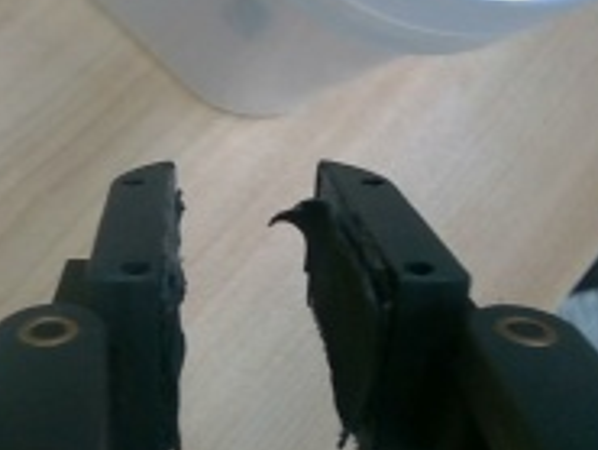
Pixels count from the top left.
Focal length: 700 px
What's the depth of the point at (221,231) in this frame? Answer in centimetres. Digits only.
19.5
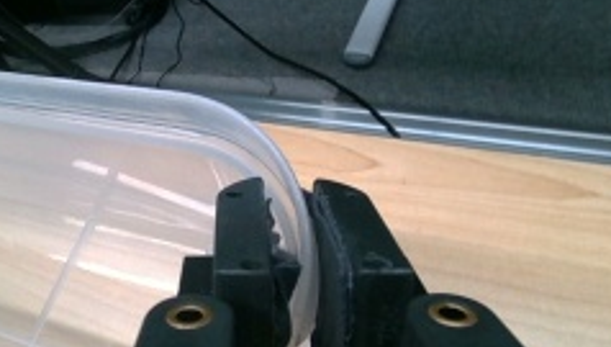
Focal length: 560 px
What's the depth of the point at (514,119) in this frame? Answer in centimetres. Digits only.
119.2
